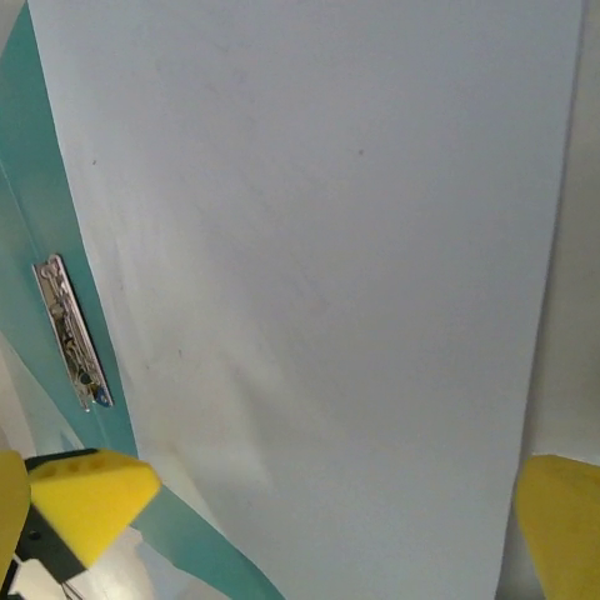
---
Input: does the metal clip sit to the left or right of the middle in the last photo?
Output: left
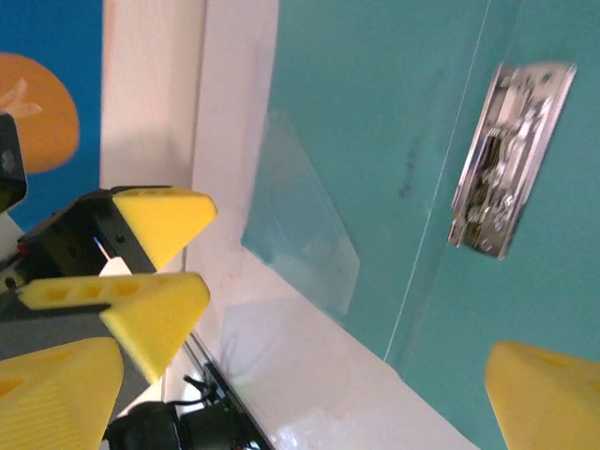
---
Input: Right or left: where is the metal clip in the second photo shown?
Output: right
